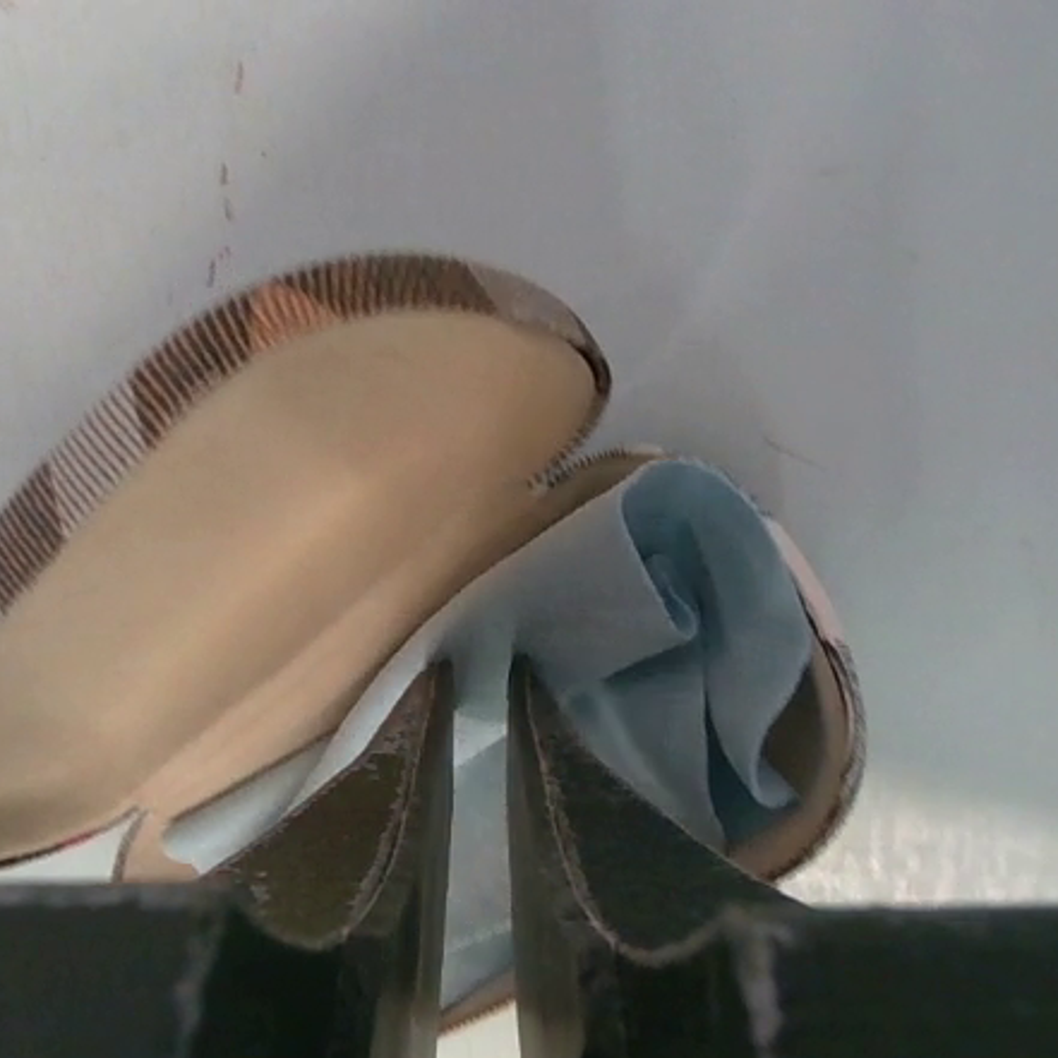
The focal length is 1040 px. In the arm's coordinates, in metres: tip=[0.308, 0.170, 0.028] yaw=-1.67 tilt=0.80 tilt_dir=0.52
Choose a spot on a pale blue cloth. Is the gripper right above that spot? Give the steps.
Pale blue cloth: at (646, 600)
Where the gripper would land: (540, 654)
Offset right in the picture ≈ 0.026 m
Offset up in the picture ≈ 0.019 m
Picture right, in the arm's axes = (cos(yaw), sin(yaw)) = (cos(-1.67), sin(-1.67)) = (-0.099, -0.995)
Picture up, in the arm's axes = (-sin(yaw), cos(yaw)) = (0.995, -0.099)
Move = offset right · picture right + offset up · picture up = 0.026 · (-0.099, -0.995) + 0.019 · (0.995, -0.099) = (0.016, -0.028) m
New position = tip + move = (0.308, 0.170) + (0.016, -0.028) = (0.324, 0.142) m
Length of the move = √(0.016² + (-0.028)²) = 0.032 m
Lined up (within 0.02 m)? 0.032 ≥ 0.02, so no
